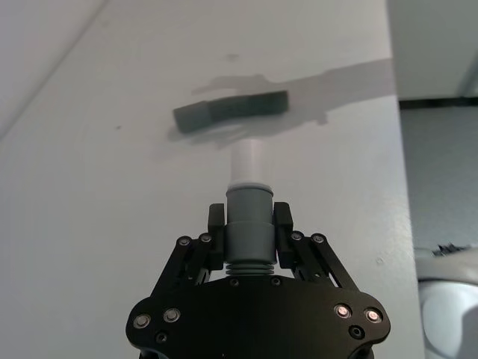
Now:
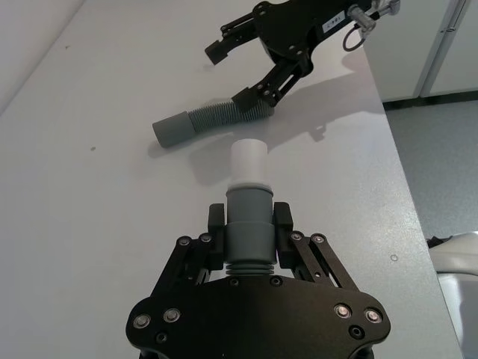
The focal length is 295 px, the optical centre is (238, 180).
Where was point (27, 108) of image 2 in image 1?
[65, 83]
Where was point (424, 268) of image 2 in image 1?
[406, 273]
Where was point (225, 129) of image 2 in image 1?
[241, 120]
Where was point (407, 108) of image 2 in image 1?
[446, 107]
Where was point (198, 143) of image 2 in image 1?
[214, 131]
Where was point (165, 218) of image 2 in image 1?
[176, 198]
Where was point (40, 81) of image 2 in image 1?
[79, 57]
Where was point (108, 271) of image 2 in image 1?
[122, 239]
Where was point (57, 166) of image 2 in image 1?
[87, 140]
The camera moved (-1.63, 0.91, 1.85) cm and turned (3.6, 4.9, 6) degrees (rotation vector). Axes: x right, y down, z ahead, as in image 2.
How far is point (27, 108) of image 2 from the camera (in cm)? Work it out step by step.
Match in image 1: (65, 83)
Lens distortion: small
Corrected for the turn = (65, 83) rotated by (-3.6, -4.9, -6) degrees = (24, 119)
Parallax in y = 119 - 108 = 11 px
Pixels from centre = 119 - 180 = -61 px
Depth = (focal length * move down - pixels from centre * move ahead) / parallax = (295 * 0.91 - (-61) * 1.85) / 11 = (268.45 - (-112.85)) / 11 = 381.3 / 11 = 34.7 cm
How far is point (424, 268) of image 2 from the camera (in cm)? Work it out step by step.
Match in image 1: (406, 273)
Lens distortion: small
Corrected for the turn = (406, 273) rotated by (-3.6, -4.9, -6) degrees = (386, 273)
Parallax in x = 386 - 424 = -38 px
Pixels from centre = 386 - 238 = 148 px
Depth = (focal length * move right - pixels from centre * move ahead) / parallax = (295 * (-1.63) - 148 * 1.85) / (-38) = (-480.85 - 273.8) / (-38) = -754.65 / (-38) = 19.9 cm
